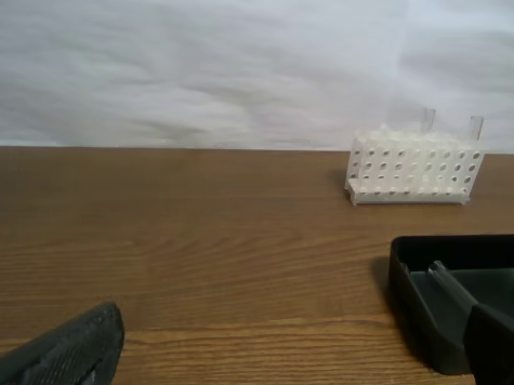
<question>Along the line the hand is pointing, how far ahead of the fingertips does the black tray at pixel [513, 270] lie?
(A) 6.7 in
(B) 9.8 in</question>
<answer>B</answer>
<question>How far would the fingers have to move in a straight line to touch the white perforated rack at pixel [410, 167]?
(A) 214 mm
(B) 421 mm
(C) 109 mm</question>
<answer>B</answer>
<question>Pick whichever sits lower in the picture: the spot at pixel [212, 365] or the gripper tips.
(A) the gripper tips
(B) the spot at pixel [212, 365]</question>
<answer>B</answer>
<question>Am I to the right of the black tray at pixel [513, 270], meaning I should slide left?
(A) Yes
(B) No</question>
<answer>B</answer>
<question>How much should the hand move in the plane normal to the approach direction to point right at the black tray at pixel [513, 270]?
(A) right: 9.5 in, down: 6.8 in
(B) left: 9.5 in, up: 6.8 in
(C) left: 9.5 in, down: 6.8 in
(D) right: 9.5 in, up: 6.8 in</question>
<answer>A</answer>
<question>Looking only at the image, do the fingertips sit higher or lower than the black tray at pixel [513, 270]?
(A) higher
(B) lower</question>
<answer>B</answer>
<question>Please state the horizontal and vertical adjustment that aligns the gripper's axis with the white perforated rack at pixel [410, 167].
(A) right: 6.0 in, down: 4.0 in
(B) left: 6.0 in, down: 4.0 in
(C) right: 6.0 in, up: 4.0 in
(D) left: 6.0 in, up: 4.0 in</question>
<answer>A</answer>
